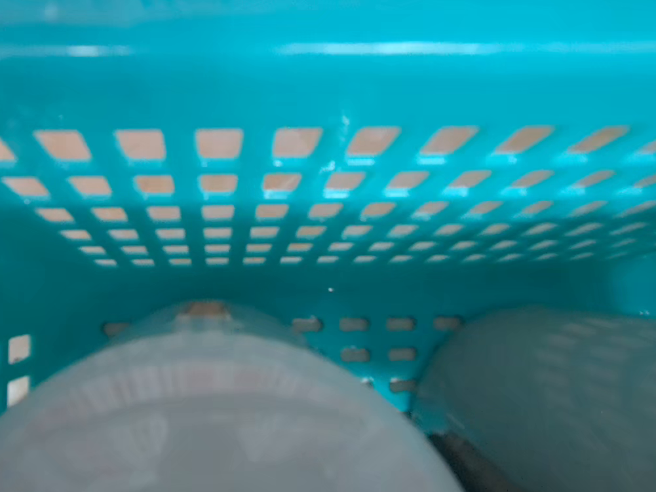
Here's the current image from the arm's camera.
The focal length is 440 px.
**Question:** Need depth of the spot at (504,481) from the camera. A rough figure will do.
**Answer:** 4 inches

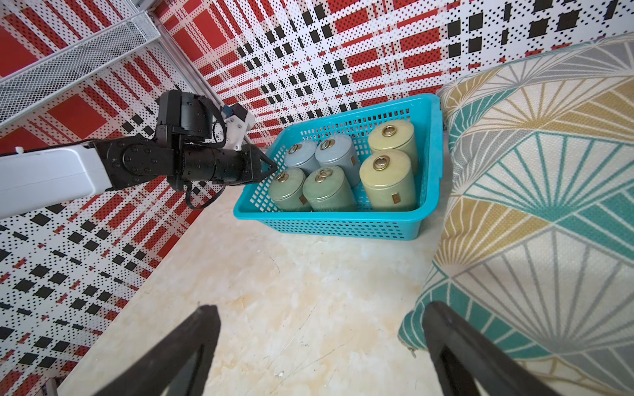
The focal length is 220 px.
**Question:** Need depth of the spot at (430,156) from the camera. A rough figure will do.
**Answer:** 12 inches

